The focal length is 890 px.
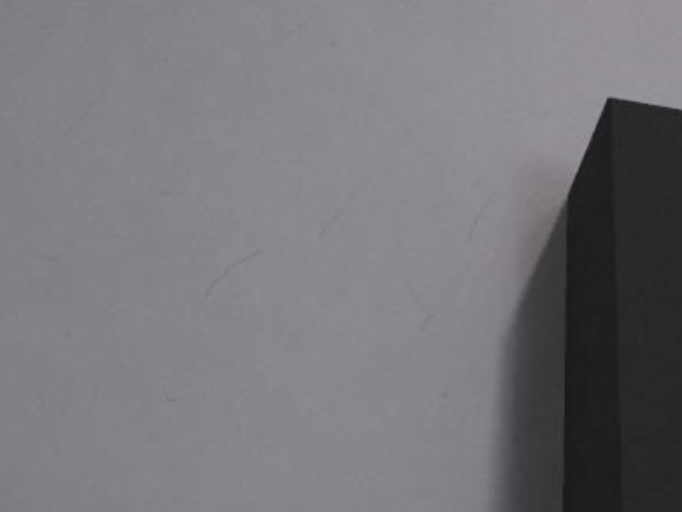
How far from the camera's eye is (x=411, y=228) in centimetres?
29.2

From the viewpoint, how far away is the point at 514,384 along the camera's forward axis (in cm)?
25.8

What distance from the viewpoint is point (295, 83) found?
33.0 cm

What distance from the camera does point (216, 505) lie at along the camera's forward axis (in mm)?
230

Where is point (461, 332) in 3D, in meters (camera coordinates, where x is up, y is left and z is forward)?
(-0.023, -0.037, 0.268)

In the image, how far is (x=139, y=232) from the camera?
0.930 ft

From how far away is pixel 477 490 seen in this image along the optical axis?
0.777 feet

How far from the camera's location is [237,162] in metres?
0.304

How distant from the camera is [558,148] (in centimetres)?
32.0

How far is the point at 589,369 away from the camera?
0.232 metres
